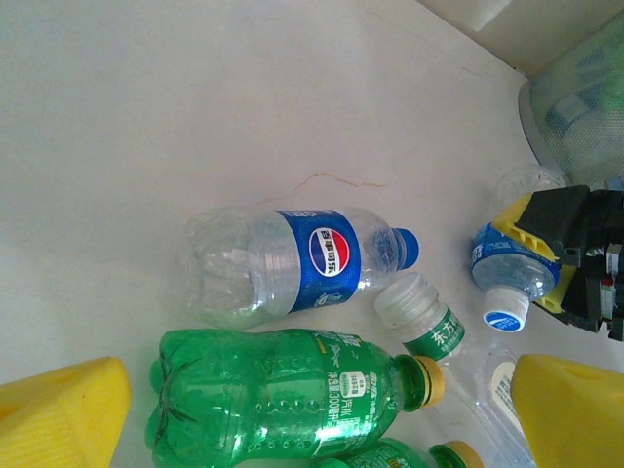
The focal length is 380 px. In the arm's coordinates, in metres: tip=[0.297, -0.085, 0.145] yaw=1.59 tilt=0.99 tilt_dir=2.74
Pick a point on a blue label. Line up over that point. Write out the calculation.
Blue label: pixel (495, 248)
Spot straight below the gripper: (219, 387)
Offset right in the picture ≈ 0.220 m
Offset up in the picture ≈ 0.107 m
Picture right, in the arm's axes = (cos(yaw), sin(yaw)) = (cos(1.59), sin(1.59)) = (-0.019, 1.000)
Picture up, in the arm's axes = (-sin(yaw), cos(yaw)) = (-1.000, -0.019)
Move = offset right * picture right + offset up * picture up = 0.220 * (-0.019, 1.000) + 0.107 * (-1.000, -0.019) = (-0.111, 0.218) m
Goal = tip + move = (0.297, -0.085) + (-0.111, 0.218) = (0.186, 0.133) m
Distance to move = sqrt((-0.111)^2 + 0.218^2) = 0.245 m
Lined up before moving (within 0.02 m)? 0.245 >= 0.02, so no
